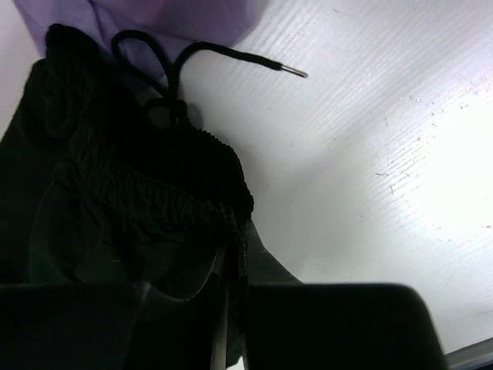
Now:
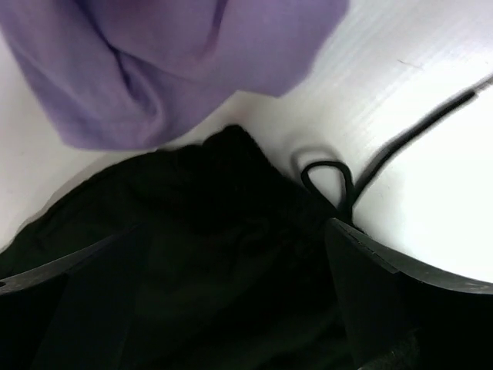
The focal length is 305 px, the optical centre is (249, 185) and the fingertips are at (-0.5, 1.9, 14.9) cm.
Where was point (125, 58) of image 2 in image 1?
[101, 8]
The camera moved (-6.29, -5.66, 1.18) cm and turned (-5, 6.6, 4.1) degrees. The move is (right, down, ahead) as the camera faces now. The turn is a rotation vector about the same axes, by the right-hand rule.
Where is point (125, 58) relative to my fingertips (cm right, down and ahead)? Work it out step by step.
In image 1: (101, 8)
Lens distortion: small
Corrected for the turn = (101, 8) rotated by (5, -6.6, -4.1) degrees = (29, -30)
Parallax in x = 29 - 125 = -96 px
Pixels from centre = 29 - 249 = -220 px
Depth = (focal length × move right - pixels from centre × move ahead) / parallax = (305 × (-6.29) - (-220) × 1.18) / (-96) = (-1918.45 - (-259.6)) / (-96) = -1658.85 / (-96) = 17.3 cm
Right of the camera = (x - centre x) × depth / focal length = (125 - 249) × 17.3 / 305 = -7.0 cm
Down from the camera = (y - centre y) × depth / focal length = (58 - 185) × 17.3 / 305 = -7.2 cm
Offset = (right, down, depth) - fingertips = (-7.0, -7.2, 17.3) - (-0.5, 1.9, 14.9) = (-6.5, -9.1, 2.4) cm
Between the fingers? no
